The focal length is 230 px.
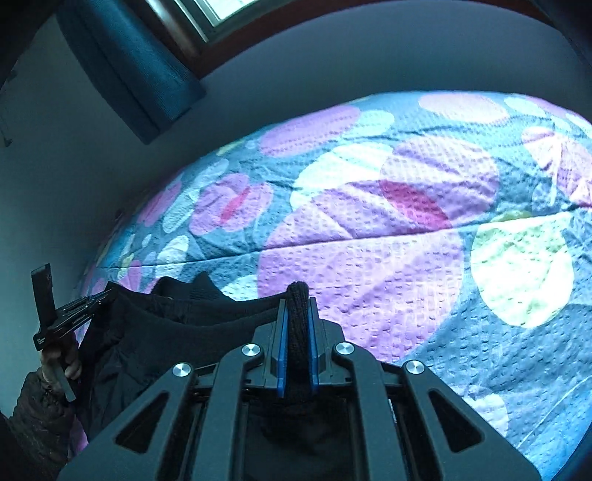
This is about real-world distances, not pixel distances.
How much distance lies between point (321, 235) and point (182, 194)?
36.0 centimetres

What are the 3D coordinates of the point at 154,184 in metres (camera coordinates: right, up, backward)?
(-0.550, 0.239, -0.705)

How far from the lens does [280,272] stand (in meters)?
0.204

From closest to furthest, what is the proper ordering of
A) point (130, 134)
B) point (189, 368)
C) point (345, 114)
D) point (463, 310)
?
1. point (189, 368)
2. point (463, 310)
3. point (345, 114)
4. point (130, 134)

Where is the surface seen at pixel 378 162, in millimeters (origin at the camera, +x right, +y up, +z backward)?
(82, 90, -218)

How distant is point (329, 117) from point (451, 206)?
9.96 inches

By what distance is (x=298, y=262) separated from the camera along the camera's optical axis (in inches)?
7.83

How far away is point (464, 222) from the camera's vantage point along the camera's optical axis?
0.150m

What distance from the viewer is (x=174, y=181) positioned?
0.528 metres

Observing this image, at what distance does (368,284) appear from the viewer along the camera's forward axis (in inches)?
6.42

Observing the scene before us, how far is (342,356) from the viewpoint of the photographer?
0.241 ft

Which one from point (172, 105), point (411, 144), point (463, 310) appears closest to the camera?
point (463, 310)

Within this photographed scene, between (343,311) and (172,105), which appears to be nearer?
(343,311)

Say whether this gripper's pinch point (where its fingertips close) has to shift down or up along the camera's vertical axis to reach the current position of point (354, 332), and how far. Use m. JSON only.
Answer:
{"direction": "down", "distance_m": 0.023}

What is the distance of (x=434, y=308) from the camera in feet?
0.444

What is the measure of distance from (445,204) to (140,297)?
0.376 meters

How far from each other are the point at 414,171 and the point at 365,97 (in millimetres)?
238

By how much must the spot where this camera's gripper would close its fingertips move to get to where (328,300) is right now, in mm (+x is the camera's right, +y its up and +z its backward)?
(20, -3, -41)

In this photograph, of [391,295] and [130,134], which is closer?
[391,295]

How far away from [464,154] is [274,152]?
0.264m

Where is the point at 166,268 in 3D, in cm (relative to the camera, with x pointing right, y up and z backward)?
(-20.4, -3.0, -30.5)

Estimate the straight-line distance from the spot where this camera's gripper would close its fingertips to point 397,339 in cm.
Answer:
7.0

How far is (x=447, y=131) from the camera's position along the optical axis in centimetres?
19.7

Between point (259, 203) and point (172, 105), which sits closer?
point (259, 203)

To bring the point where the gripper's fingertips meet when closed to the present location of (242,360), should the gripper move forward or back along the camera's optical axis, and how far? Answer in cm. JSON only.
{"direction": "back", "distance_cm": 5.9}

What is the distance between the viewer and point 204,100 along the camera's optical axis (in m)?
0.542

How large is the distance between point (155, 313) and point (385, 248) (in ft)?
0.868
